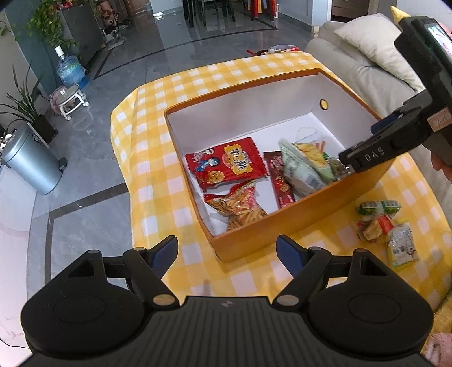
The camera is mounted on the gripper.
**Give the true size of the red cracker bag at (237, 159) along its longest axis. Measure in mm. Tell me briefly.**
Maybe 115 millimetres.

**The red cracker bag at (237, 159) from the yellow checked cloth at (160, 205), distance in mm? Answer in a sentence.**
The distance is about 148 millimetres.

